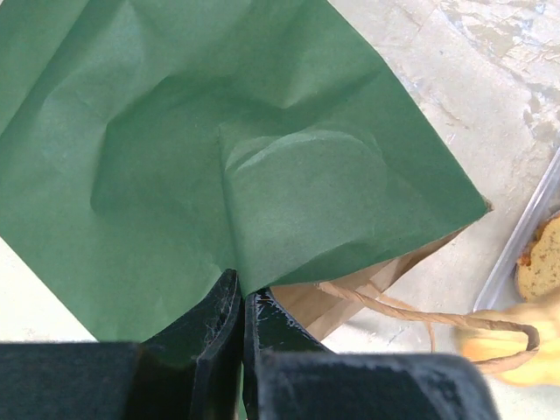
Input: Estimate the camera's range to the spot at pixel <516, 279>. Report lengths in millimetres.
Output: Roughly 323 millimetres from the viewpoint.
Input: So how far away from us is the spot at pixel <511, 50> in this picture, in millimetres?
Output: Maybe 327 millimetres.
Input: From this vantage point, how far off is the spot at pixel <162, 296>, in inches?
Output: It's roughly 6.9 inches from the lens.
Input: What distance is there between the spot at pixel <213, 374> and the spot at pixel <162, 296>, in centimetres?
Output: About 11.9 centimetres.
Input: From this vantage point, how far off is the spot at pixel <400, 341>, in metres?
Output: Its depth is about 0.350 metres.
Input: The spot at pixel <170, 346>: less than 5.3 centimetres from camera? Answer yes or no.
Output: no
